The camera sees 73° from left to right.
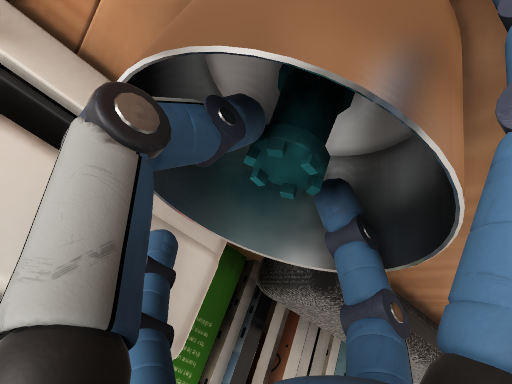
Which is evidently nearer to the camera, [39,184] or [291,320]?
[39,184]

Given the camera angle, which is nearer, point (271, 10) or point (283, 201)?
point (271, 10)

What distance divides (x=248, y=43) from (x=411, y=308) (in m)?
0.34

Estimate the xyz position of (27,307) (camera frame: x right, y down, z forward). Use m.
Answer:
(-0.030, 0.015, 0.045)

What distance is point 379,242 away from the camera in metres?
0.15

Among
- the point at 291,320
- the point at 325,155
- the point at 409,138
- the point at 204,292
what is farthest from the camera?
the point at 291,320

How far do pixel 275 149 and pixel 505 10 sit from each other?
7.0 cm

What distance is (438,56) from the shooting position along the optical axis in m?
0.10

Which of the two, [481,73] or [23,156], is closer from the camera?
[481,73]

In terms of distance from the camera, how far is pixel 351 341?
0.372 feet

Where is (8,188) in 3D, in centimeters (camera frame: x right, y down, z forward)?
(-12.4, -0.2, 17.3)

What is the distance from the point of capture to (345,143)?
18.9 centimetres

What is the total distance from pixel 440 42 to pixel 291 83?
0.06m

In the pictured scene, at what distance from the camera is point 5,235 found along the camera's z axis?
0.552 ft

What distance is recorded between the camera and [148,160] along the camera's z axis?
0.07m

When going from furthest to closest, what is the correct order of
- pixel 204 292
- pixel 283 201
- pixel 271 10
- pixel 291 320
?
pixel 291 320 > pixel 204 292 > pixel 283 201 > pixel 271 10

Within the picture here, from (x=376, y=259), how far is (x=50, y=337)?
11.5cm

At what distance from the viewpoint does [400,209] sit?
5.95 inches

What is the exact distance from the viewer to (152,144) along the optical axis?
0.07m

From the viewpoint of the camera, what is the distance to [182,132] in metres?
0.08

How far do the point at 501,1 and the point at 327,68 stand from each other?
0.05 metres

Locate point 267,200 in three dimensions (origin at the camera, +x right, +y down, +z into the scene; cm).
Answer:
(0.6, 0.5, 19.2)

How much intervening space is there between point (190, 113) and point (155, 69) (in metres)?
0.05
